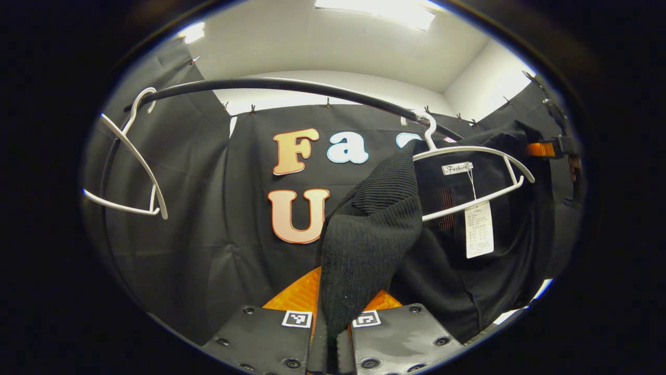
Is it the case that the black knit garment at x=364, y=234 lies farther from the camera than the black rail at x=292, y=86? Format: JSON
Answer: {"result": false}
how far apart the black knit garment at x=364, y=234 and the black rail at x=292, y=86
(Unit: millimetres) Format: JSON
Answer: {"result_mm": 214}
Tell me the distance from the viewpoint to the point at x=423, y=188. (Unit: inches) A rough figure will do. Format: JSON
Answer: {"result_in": 8}
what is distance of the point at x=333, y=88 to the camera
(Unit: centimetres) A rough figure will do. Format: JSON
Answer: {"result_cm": 18}
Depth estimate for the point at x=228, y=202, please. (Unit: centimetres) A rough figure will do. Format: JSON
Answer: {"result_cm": 80}
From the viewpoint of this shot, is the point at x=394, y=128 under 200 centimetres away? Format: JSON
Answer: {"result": true}
